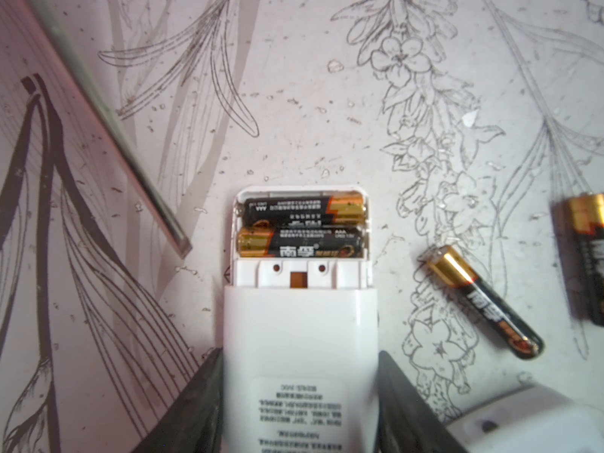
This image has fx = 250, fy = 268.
**Question:** In terms of depth, which comes first from the camera: the white remote control at pixel (300,325) or the shaft at pixel (115,129)?
**Answer:** Of the white remote control at pixel (300,325) and the shaft at pixel (115,129), nearest the camera position is the white remote control.

**Question:** In terms of depth, which comes first from the camera: the point at (46,167) or the point at (292,255)?
**Answer:** Of the point at (46,167) and the point at (292,255), nearest the camera position is the point at (292,255).

**Question:** How far is the white remote control at pixel (300,325) from the shaft at pixel (115,129)?
**Answer:** Taking depth into account, the white remote control at pixel (300,325) and the shaft at pixel (115,129) are 11.3cm apart.

**Question:** Estimate depth: the point at (105,60).
**Answer:** The depth of the point at (105,60) is 11.5cm.

**Question:** Judging from the image, how far is the point at (523,112) from the point at (2,228)?
**Answer:** Measured point to point, the point at (523,112) and the point at (2,228) are 22.8cm apart.

**Question:** Measure the straight-line distance from the point at (599,100) to the point at (46,167).
**Answer:** Straight-line distance, the point at (599,100) to the point at (46,167): 23.3cm.

**Question:** the point at (382,87) further than 5cm from cam
Yes or no?
**Answer:** Yes

